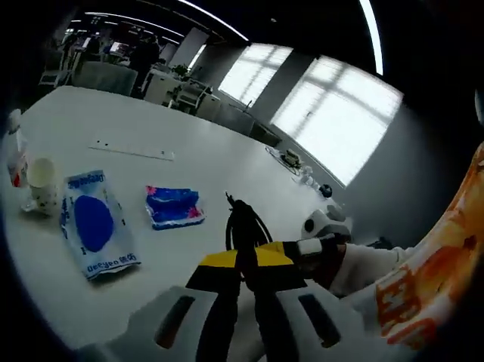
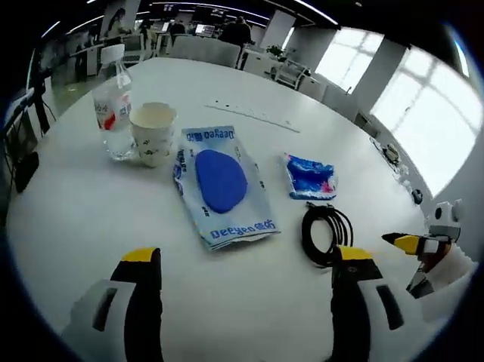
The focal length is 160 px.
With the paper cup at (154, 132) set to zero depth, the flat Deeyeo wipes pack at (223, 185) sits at 6 centimetres.
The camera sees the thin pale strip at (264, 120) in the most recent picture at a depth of 43 centimetres.
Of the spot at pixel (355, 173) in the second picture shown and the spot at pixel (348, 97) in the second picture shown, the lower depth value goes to the spot at pixel (355, 173) in the second picture shown.
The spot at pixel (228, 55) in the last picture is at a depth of 79 centimetres.
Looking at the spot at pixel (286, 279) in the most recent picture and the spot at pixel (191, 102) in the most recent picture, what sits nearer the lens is the spot at pixel (286, 279) in the most recent picture.
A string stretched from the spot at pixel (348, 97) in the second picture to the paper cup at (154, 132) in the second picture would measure 341 centimetres.
